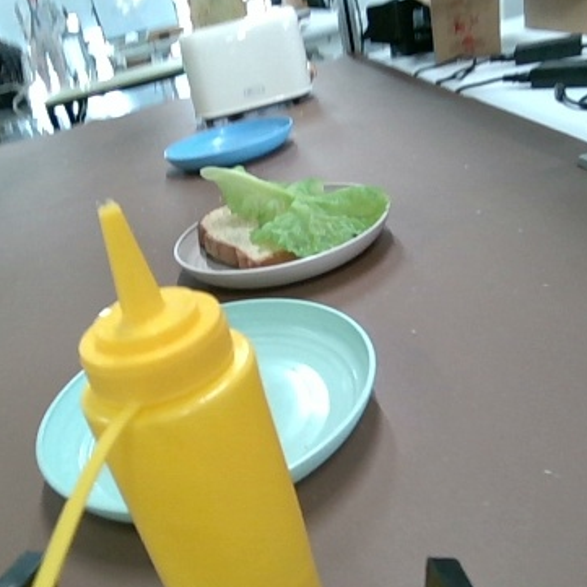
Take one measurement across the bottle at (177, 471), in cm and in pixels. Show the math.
Physical size ≈ 4.3 cm
Opposite edges: (123, 496), (274, 427)
Size in pixels = √((274 - 123)² + (496 - 427)²) = 166 px
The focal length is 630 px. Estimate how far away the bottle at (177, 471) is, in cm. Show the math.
Depth = focal length × physical size / size in pixels = 630 × 4.3 / 166 = 16.3 cm
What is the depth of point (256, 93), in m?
1.20
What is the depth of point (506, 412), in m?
0.33
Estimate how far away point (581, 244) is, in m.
0.47
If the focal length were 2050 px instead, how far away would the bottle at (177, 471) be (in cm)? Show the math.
Depth = focal length × physical size / size in pixels = 2050 × 4.3 / 166 = 53.1 cm
